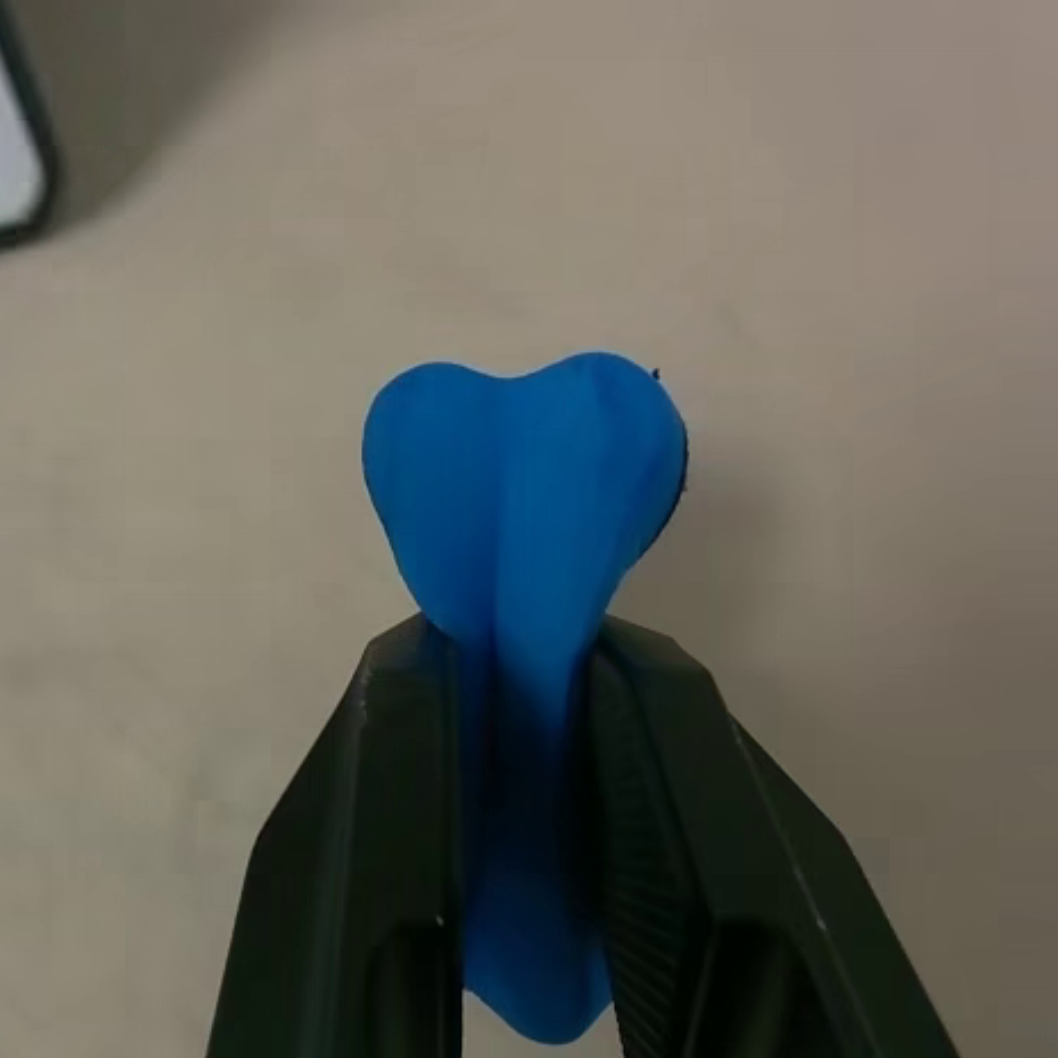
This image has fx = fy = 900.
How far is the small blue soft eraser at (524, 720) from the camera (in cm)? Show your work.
True span ≈ 6.4 cm
Opposite edges: (524, 374), (524, 1034)
Span in the image = 1034 - 374 = 660 px
Distance = focal length · true span / span in the image = 900 · 6.4 / 660 = 8.7 cm
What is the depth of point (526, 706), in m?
0.08
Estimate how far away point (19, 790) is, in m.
0.13
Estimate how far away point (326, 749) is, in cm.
7.1
